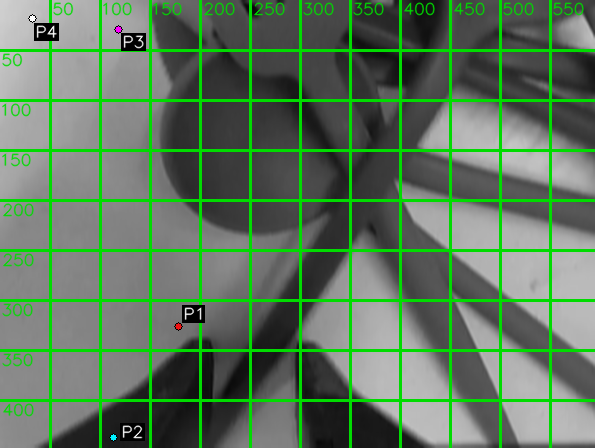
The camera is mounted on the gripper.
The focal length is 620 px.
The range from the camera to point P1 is 146 mm.
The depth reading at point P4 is 122 mm.
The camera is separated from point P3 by 124 mm.
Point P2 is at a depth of 84 mm.
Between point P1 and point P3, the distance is 66 mm.
